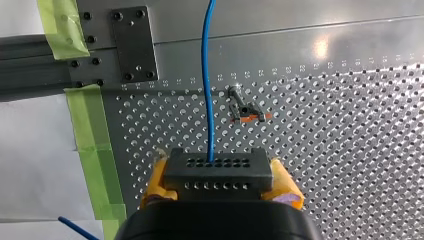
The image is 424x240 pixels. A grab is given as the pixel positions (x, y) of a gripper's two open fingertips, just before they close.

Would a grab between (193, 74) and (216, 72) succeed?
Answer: Yes

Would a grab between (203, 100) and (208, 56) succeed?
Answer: Yes

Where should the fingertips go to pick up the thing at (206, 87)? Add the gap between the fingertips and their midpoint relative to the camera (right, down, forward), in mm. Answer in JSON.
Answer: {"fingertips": [[190, 74], [219, 73]], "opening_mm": 27, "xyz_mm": [-8, -51, 280]}

